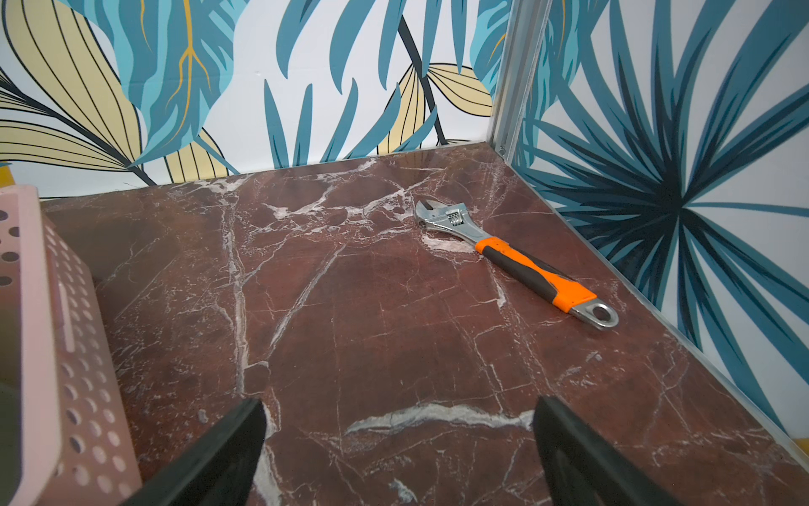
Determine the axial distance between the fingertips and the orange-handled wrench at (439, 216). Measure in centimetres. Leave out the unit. 22
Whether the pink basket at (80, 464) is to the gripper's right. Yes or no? no
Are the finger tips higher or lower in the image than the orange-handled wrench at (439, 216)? lower
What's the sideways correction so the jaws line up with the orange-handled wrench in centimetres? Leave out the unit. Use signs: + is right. +4
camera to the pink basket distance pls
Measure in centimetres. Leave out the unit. 12
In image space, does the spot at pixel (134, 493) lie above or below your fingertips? below
